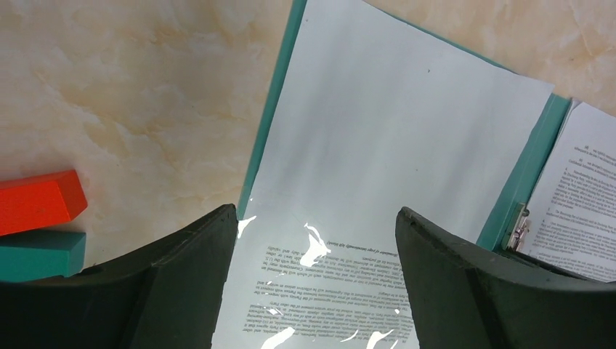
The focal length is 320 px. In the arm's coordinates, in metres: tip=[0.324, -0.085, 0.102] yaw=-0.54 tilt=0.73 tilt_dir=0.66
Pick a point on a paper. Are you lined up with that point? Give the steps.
Paper: pixel (404, 120)
Where the gripper would land if lowered straight down: (276, 178)
Error right in the image ≈ 0.103 m
Error up in the image ≈ 0.042 m
Image right, in the arm's axes = (cos(yaw), sin(yaw)) = (cos(-0.54), sin(-0.54)) = (0.858, -0.514)
Image up, in the arm's axes = (-sin(yaw), cos(yaw)) = (0.514, 0.858)
Move = error right × image right + error up × image up = 0.103 × (0.858, -0.514) + 0.042 × (0.514, 0.858) = (0.110, -0.017) m
New position = tip + move = (0.324, -0.085) + (0.110, -0.017) = (0.434, -0.102) m
Distance to move = √(0.110² + (-0.017)²) = 0.111 m
Lined up (within 0.02 m)? 0.111 ≥ 0.02, so no
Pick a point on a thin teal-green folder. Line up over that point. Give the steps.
Thin teal-green folder: pixel (519, 187)
Where the gripper would land if lowered straight down: (276, 178)
Error right in the image ≈ 0.234 m
Error up in the image ≈ -0.022 m
Image right, in the arm's axes = (cos(yaw), sin(yaw)) = (cos(-0.54), sin(-0.54)) = (0.858, -0.514)
Image up, in the arm's axes = (-sin(yaw), cos(yaw)) = (0.514, 0.858)
Move = error right × image right + error up × image up = 0.234 × (0.858, -0.514) + (-0.022) × (0.514, 0.858) = (0.189, -0.139) m
New position = tip + move = (0.324, -0.085) + (0.189, -0.139) = (0.513, -0.224) m
Distance to move = √(0.189² + (-0.139)²) = 0.235 m
Lined up before moving (within 0.02 m)? 0.235 ≥ 0.02, so no
